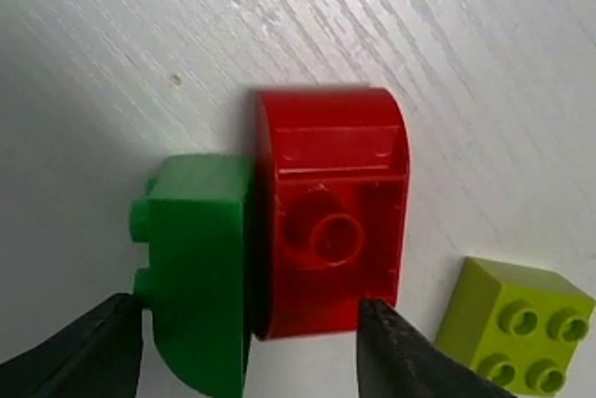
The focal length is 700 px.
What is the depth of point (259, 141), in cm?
16.3
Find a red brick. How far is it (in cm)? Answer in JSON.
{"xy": [329, 215], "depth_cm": 15.6}
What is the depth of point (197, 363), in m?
0.148
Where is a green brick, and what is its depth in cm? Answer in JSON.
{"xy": [199, 270], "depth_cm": 14.1}
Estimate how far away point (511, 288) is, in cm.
18.1
